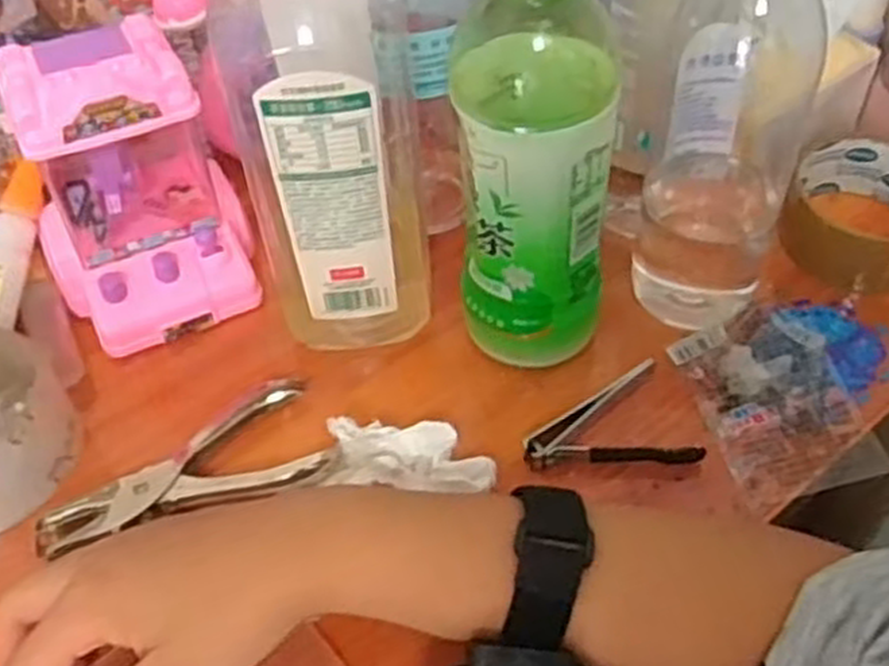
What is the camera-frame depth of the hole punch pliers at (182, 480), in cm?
40.6
